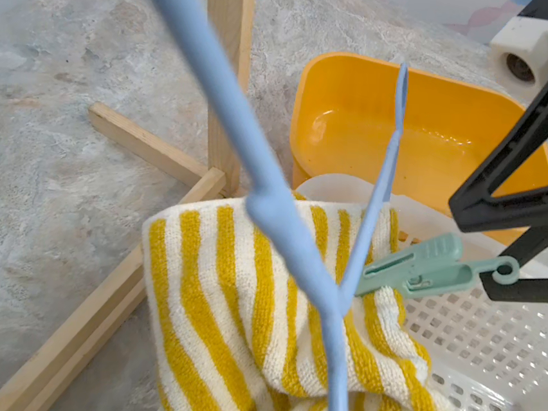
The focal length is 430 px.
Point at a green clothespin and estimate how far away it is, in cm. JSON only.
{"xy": [422, 269], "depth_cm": 19.5}
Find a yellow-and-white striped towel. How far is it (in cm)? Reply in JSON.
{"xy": [238, 326], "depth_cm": 19.9}
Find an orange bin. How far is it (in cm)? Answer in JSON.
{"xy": [460, 117], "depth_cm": 47.5}
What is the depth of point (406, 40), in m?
0.593
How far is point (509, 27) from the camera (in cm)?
22.8
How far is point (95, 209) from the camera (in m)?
0.352
